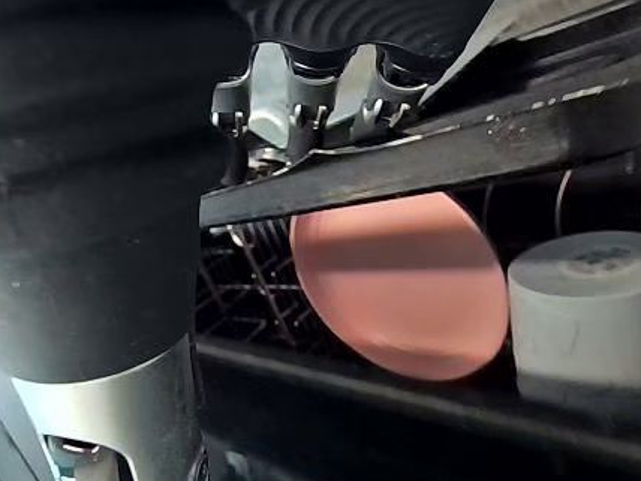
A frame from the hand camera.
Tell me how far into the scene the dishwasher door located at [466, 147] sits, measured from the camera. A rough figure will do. 10 centimeters or so.
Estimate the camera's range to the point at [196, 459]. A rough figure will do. Depth: 8 centimeters.
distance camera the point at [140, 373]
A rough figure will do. It's roughly 7 centimeters from the lens.
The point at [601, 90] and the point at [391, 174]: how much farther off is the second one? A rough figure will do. That's about 4 centimeters.
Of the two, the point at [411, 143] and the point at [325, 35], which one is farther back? The point at [411, 143] is farther.
